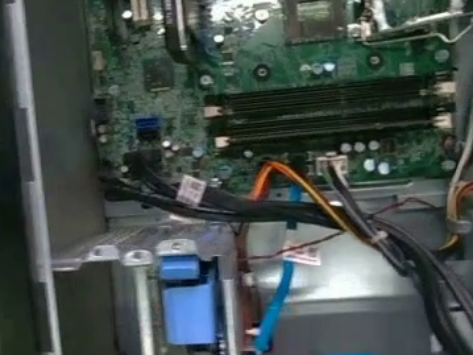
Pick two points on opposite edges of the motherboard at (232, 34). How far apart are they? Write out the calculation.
True size ~ 23.7 cm
Endpoints: (88, 34), (443, 34)
Size in pixels = 443 - 88 = 355 px
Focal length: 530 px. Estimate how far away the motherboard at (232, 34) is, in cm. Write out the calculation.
Distance from the camera = focal length * true size / size in pixels = 530 * 23.7 / 355 = 35.4 cm
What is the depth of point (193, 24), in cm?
31.2
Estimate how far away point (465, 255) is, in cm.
32.7
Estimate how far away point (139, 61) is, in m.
0.369
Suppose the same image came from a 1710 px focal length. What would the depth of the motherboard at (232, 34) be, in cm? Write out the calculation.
Distance from the camera = focal length * true size / size in pixels = 1710 * 23.7 / 355 = 114.2 cm
